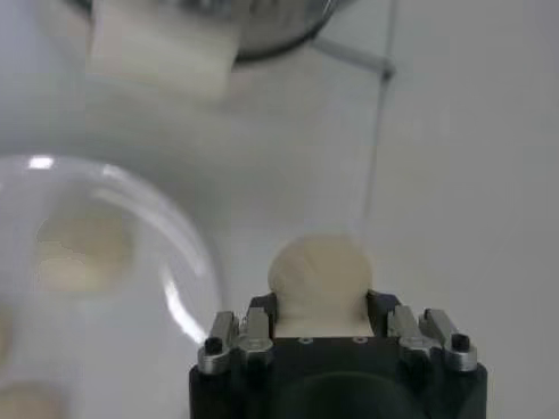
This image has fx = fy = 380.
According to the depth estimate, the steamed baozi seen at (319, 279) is 23.3 centimeters from the camera.
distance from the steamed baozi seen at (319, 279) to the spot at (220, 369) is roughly 10.2 centimeters
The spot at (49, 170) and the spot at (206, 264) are 17.2 centimeters apart.
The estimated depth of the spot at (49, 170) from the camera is 35.9 centimeters.
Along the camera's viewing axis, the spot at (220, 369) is 14.4 centimeters out.
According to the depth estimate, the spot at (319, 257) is 23.7 centimeters from the camera.
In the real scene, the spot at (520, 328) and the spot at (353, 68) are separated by 56.4 centimeters, point to point.
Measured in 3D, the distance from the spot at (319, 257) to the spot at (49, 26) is 35.7 centimeters.
